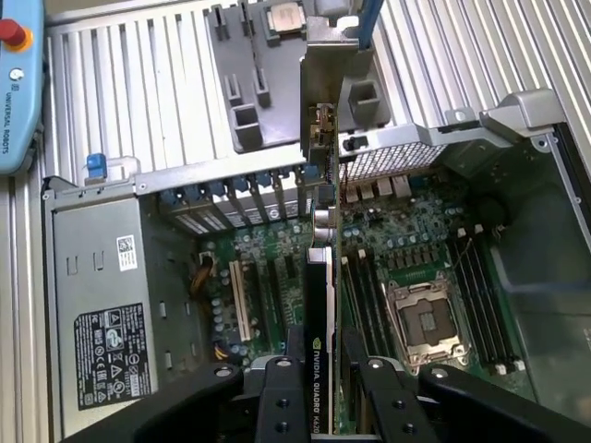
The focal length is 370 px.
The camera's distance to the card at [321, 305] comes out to 15.0 cm.
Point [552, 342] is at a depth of 33.9 cm.
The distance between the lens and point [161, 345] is 26.9 cm.
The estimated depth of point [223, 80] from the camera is 46.8 cm.
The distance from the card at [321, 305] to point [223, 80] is 40.0 cm.
